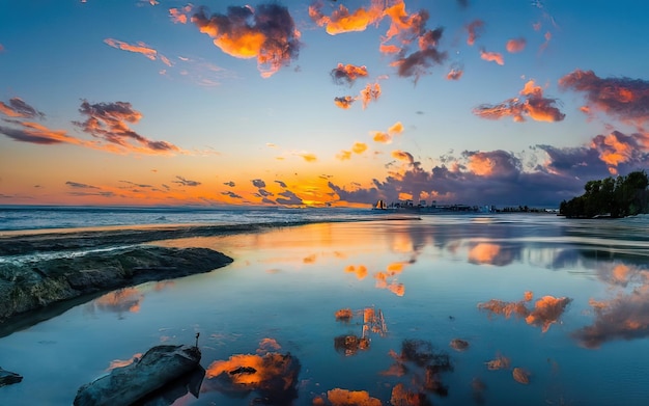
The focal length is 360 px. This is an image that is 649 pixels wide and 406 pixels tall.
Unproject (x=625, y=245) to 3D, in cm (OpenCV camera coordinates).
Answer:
(1808, 255, 2156)

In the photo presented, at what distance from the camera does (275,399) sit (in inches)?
158

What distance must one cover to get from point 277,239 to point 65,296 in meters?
16.6

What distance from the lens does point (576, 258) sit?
15.6m

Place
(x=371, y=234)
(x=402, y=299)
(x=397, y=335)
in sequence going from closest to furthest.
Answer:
(x=397, y=335), (x=402, y=299), (x=371, y=234)

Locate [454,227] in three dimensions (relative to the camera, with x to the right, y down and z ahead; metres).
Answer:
(14.90, 2.85, 41.12)

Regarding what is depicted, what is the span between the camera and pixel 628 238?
27.2m

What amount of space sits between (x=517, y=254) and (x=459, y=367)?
13.8 m

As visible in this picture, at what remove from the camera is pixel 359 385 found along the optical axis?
427 cm

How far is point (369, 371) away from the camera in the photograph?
465cm

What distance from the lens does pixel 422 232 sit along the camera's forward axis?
110 feet

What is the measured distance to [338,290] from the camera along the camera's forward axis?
30.7 ft

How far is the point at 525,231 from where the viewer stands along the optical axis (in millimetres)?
35719

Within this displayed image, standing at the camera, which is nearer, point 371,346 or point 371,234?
point 371,346

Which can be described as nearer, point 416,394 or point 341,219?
point 416,394

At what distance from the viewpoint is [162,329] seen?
643 cm

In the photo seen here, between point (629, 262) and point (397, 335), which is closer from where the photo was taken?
point (397, 335)

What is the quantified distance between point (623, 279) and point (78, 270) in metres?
15.7

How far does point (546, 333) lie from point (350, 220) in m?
57.8

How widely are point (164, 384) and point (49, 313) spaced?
5047 mm

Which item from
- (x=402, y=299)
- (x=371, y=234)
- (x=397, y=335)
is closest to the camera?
(x=397, y=335)

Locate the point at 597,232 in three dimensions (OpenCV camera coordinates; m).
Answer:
(26.38, 2.80, 34.69)

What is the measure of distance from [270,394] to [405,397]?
1.55m
